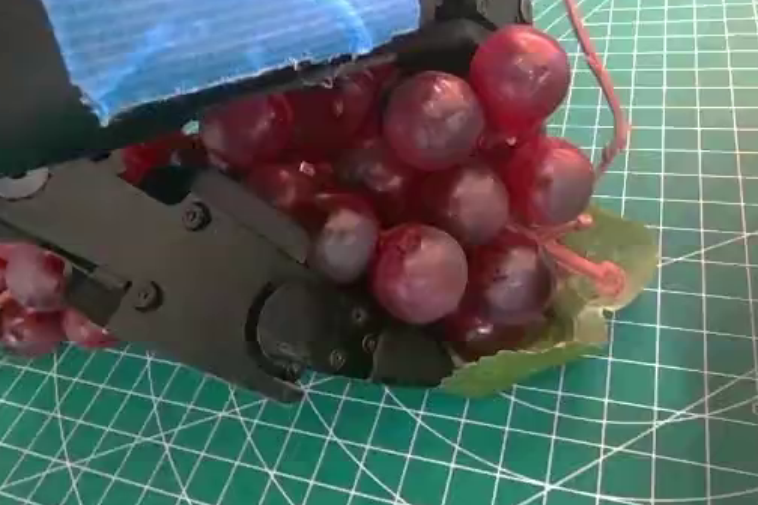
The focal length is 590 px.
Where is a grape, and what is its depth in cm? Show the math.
Location: (444, 188)
Edge pixels: (454, 169), (477, 244)
Size in pixels = sqrt((477 - 454)**2 + (244 - 169)**2) = 78 px
Physical size ~ 1.5 cm
Depth = focal length * physical size / size in pixels = 590 * 1.5 / 78 = 11.3 cm
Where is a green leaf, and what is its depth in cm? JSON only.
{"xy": [579, 287], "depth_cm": 12.7}
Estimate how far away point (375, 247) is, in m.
0.105
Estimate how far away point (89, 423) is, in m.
0.146
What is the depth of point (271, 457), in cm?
12.9
